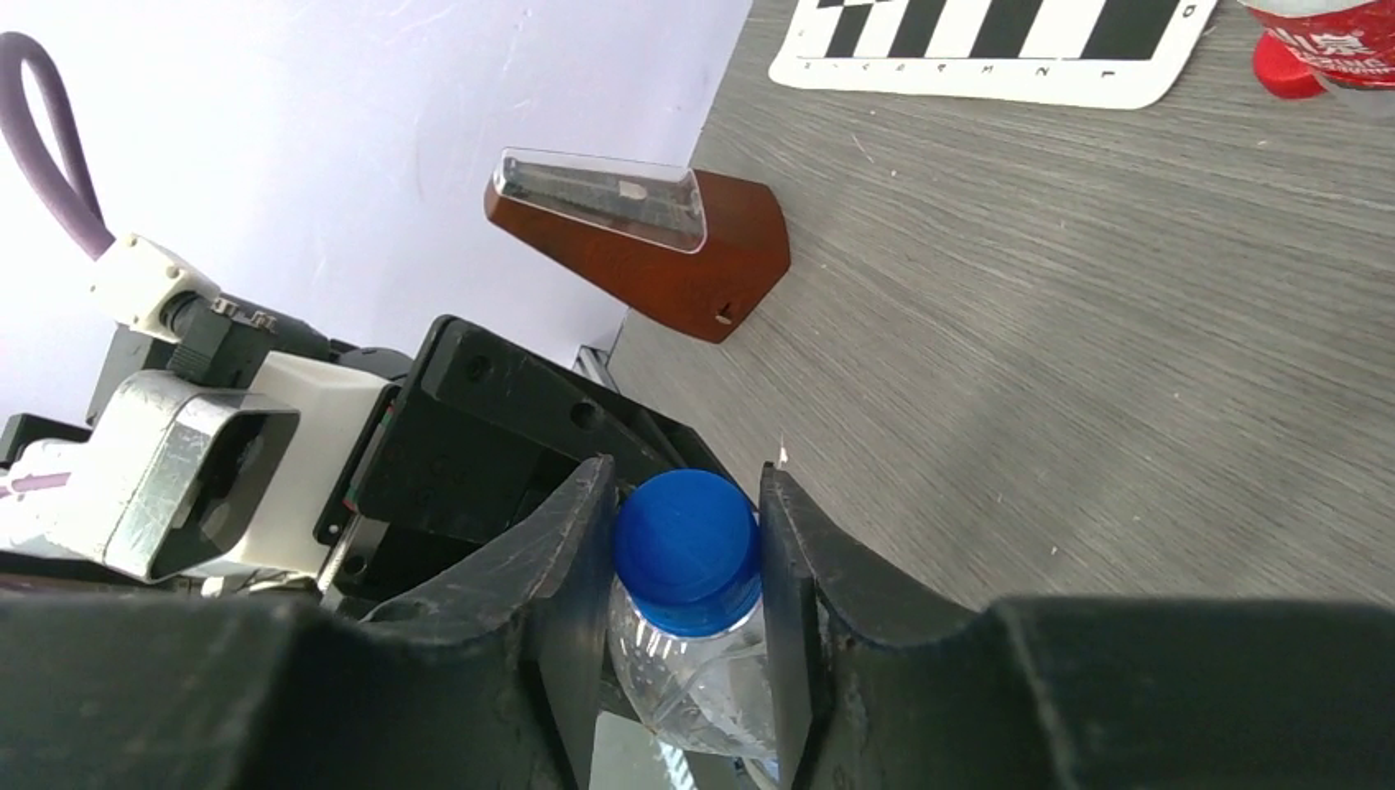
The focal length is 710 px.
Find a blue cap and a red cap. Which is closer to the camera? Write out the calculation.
Blue cap: at (685, 525), depth ~ 12.9 cm
Red cap: at (1285, 74), depth ~ 24.6 cm
Compare the depths: 12.9 < 24.6
Closer: blue cap
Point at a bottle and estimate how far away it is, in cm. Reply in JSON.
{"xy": [690, 715], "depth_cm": 17.2}
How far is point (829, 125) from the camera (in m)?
0.49
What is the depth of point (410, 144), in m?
0.65
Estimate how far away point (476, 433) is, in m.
0.21
